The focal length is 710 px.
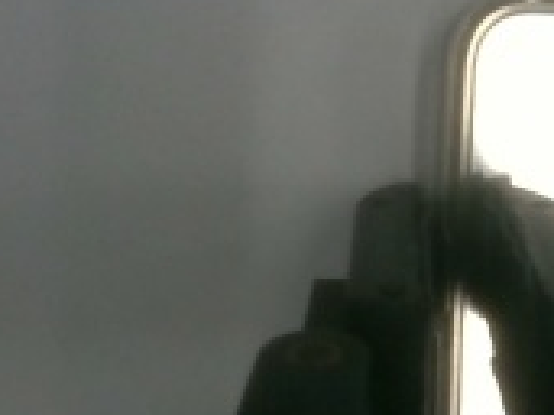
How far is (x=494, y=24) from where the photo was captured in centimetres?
9.9

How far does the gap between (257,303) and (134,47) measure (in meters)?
0.043

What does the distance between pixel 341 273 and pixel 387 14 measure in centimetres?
4.0

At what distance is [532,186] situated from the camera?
104mm

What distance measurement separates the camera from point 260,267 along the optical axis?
0.366 ft

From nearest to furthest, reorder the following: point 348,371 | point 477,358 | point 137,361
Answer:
point 348,371 < point 477,358 < point 137,361

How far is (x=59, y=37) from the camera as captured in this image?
10.3cm

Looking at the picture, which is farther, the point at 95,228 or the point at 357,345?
the point at 95,228

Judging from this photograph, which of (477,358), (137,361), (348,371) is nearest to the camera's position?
(348,371)

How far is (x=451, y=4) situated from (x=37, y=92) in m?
0.060

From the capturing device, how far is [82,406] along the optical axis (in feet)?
0.392

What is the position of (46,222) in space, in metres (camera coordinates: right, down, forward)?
(-0.033, 0.002, 0.111)

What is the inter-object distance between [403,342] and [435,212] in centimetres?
2.9

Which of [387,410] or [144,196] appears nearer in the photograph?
[387,410]

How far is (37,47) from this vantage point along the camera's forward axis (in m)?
0.103

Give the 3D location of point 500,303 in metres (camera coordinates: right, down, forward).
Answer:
(0.027, 0.012, 0.083)

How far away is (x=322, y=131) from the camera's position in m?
0.105

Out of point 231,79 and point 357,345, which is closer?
point 357,345

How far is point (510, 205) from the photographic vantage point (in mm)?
86

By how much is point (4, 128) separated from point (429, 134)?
2.40 inches

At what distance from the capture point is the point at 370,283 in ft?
0.237

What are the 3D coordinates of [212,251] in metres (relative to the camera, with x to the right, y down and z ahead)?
(-0.009, 0.007, 0.111)

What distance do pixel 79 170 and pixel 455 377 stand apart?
0.062 meters
